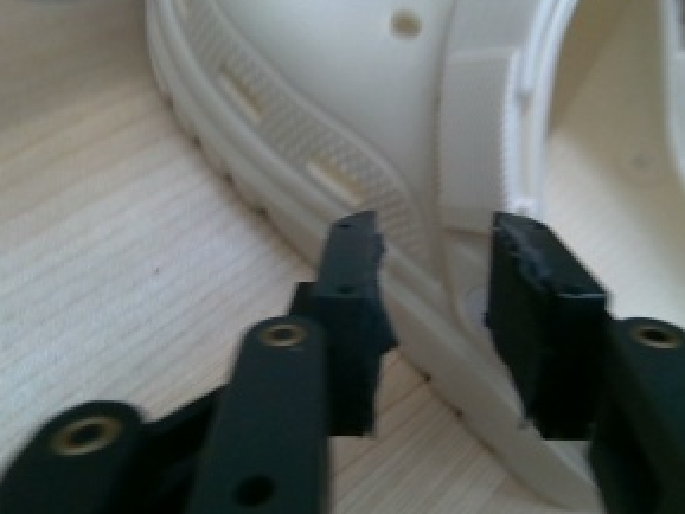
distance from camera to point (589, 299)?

~7.2 centimeters.

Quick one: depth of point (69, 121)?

~16.7 centimeters.

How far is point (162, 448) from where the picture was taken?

~6.6 centimeters.

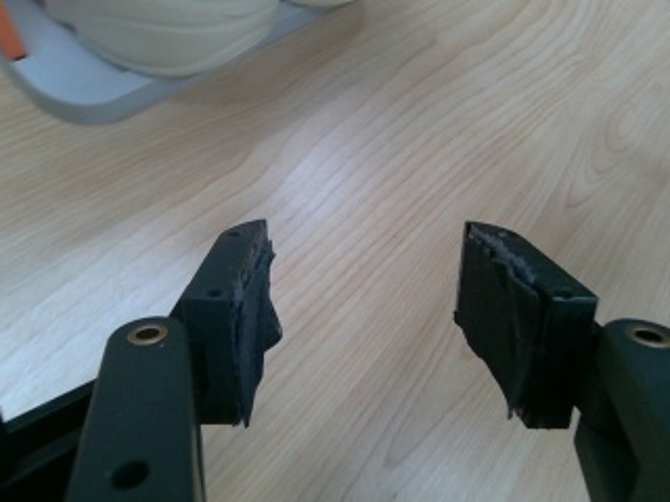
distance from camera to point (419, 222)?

~22.1 centimeters.

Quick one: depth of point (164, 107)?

~19.1 centimeters.

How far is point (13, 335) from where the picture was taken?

~13.8 centimeters.

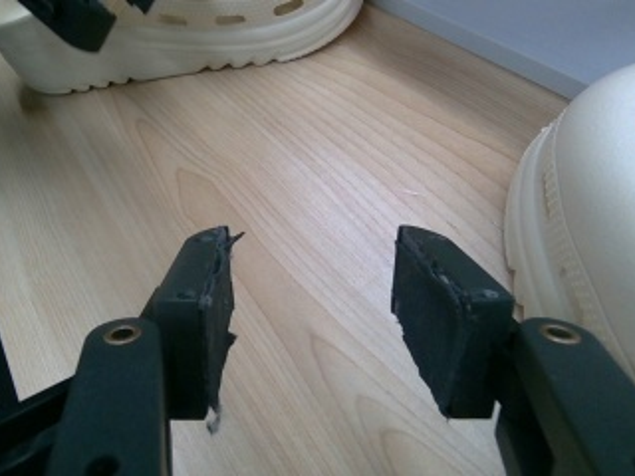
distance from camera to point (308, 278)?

~20.0 centimeters.

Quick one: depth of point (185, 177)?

~24.2 centimeters.

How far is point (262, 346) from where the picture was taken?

~18.8 centimeters.

